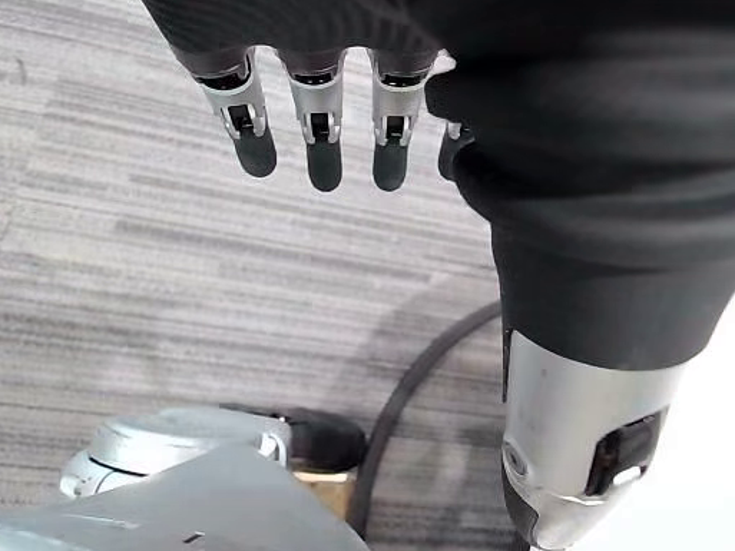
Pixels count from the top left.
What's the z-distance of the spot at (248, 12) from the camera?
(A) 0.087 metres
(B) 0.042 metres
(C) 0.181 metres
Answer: (A)
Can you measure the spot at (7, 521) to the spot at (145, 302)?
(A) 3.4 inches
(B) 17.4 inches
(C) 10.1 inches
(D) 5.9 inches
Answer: (B)
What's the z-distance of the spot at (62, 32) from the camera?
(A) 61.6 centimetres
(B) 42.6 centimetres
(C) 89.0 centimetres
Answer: (A)
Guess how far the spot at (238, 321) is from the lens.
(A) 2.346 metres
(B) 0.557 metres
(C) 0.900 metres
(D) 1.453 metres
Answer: (B)
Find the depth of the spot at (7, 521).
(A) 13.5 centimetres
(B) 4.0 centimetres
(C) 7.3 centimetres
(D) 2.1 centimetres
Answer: (A)
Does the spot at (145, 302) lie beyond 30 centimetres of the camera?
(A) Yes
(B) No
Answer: (A)
